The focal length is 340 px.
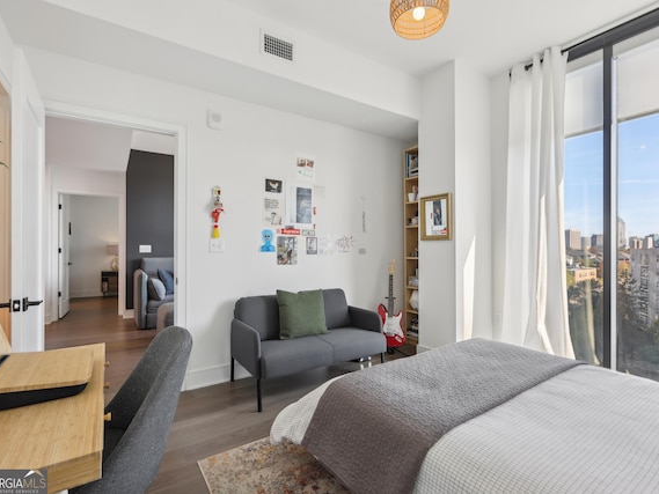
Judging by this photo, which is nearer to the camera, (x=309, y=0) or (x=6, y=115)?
(x=6, y=115)

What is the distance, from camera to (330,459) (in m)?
1.51

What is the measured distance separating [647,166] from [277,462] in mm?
3424

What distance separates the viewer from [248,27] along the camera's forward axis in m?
2.61

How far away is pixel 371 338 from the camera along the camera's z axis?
3.09m

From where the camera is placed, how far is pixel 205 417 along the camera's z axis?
246 centimetres

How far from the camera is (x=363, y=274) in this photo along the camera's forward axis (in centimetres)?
397

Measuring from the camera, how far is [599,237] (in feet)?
9.22

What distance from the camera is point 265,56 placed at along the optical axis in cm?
267

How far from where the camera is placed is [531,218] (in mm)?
3086

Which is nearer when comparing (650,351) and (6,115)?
(6,115)

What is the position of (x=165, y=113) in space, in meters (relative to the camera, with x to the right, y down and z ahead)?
(-1.34, -1.09, 2.85)

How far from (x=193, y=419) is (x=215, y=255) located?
4.28ft

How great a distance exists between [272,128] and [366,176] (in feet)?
4.01

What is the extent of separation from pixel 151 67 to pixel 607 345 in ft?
14.0

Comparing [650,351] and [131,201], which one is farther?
[131,201]

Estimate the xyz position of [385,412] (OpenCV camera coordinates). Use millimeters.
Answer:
(233, 686, 1403)

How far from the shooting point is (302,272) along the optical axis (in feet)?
11.6

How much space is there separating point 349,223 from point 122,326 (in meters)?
3.84

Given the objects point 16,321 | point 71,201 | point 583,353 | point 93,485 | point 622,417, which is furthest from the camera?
point 71,201

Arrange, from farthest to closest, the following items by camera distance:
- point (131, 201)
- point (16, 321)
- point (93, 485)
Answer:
point (131, 201)
point (16, 321)
point (93, 485)

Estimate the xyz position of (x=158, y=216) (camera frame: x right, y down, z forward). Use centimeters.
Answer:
(-288, -51, 589)

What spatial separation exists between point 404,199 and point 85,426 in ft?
12.3
